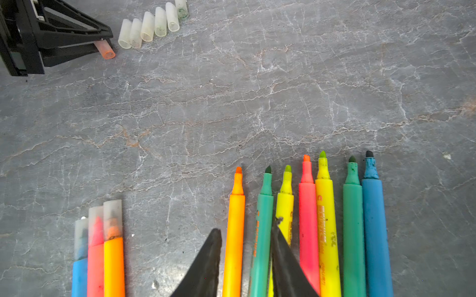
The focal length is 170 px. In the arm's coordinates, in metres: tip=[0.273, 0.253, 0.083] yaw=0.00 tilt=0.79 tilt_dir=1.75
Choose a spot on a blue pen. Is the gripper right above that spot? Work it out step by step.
Blue pen: pixel (377, 257)
Going straight down, the gripper lands at: (254, 223)
Offset right in the image ≈ 0.095 m
Offset up in the image ≈ -0.021 m
Image right, in the arm's axes = (cos(yaw), sin(yaw)) = (cos(0.00), sin(0.00)) = (1.000, 0.000)
Image up, in the arm's axes = (-sin(yaw), cos(yaw)) = (0.000, 1.000)
Move = offset right × image right + offset up × image up = 0.095 × (1.000, 0.000) + (-0.021) × (0.000, 1.000) = (0.095, -0.021) m
New position = tip + move = (0.273, 0.253) + (0.095, -0.021) = (0.368, 0.232) m
Distance to move = √(0.095² + (-0.021)²) = 0.097 m
Lined up (within 0.02 m)? 0.097 ≥ 0.02, so no
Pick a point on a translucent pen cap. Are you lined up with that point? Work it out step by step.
Translucent pen cap: pixel (113, 206)
Going straight down, the gripper lands at: (254, 223)
Offset right in the image ≈ -0.144 m
Offset up in the image ≈ 0.015 m
Image right, in the arm's axes = (cos(yaw), sin(yaw)) = (cos(0.00), sin(0.00)) = (1.000, 0.000)
Image up, in the arm's axes = (-sin(yaw), cos(yaw)) = (0.000, 1.000)
Move = offset right × image right + offset up × image up = -0.144 × (1.000, 0.000) + 0.015 × (0.000, 1.000) = (-0.144, 0.015) m
New position = tip + move = (0.273, 0.253) + (-0.144, 0.015) = (0.129, 0.268) m
Distance to move = √((-0.144)² + 0.015²) = 0.145 m
Lined up (within 0.02 m)? 0.145 ≥ 0.02, so no
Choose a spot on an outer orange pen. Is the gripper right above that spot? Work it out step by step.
Outer orange pen: pixel (233, 252)
Going straight down, the gripper lands at: (254, 223)
Offset right in the image ≈ -0.019 m
Offset up in the image ≈ -0.021 m
Image right, in the arm's axes = (cos(yaw), sin(yaw)) = (cos(0.00), sin(0.00)) = (1.000, 0.000)
Image up, in the arm's axes = (-sin(yaw), cos(yaw)) = (0.000, 1.000)
Move = offset right × image right + offset up × image up = -0.019 × (1.000, 0.000) + (-0.021) × (0.000, 1.000) = (-0.019, -0.021) m
New position = tip + move = (0.273, 0.253) + (-0.019, -0.021) = (0.254, 0.232) m
Distance to move = √((-0.019)² + (-0.021)²) = 0.028 m
Lined up (within 0.02 m)? 0.028 ≥ 0.02, so no
